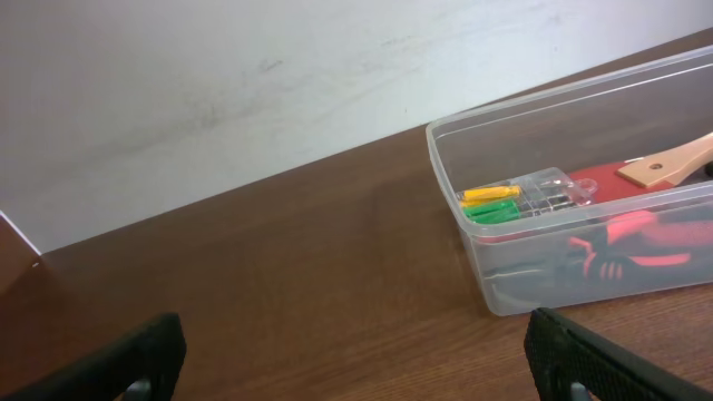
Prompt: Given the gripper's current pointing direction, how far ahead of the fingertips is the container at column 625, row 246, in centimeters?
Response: 11.4cm

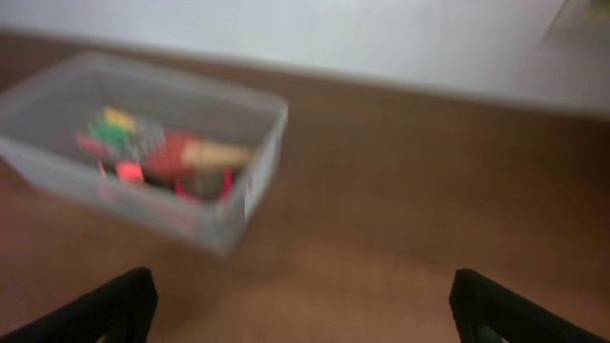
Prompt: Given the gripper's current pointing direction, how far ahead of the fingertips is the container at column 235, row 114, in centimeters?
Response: 36.8cm

